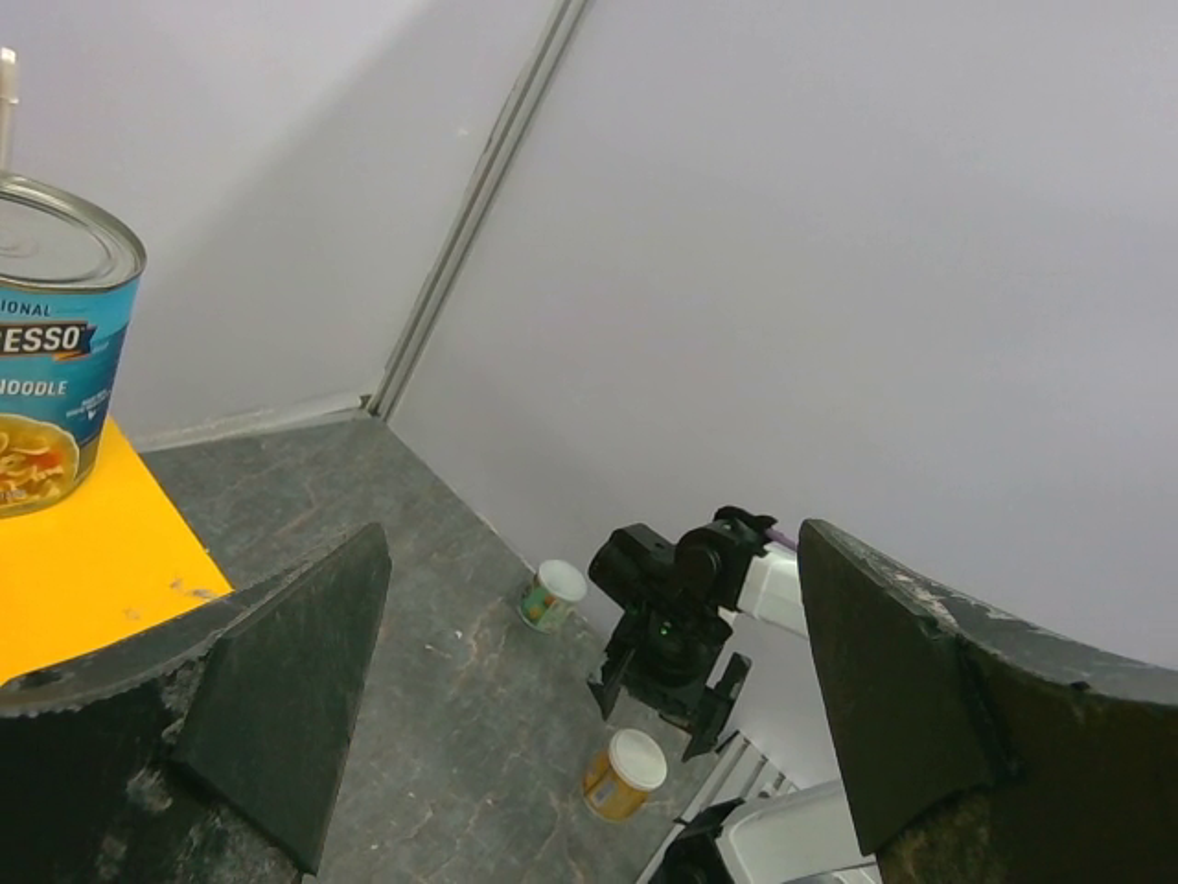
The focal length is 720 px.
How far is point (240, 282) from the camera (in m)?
0.789
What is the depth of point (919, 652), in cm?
8.9
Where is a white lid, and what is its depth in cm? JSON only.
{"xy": [635, 756], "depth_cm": 73.7}
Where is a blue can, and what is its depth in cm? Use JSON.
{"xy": [70, 258], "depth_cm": 26.6}
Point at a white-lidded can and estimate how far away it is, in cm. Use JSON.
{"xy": [554, 590], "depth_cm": 89.4}
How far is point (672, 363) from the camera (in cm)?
91.3
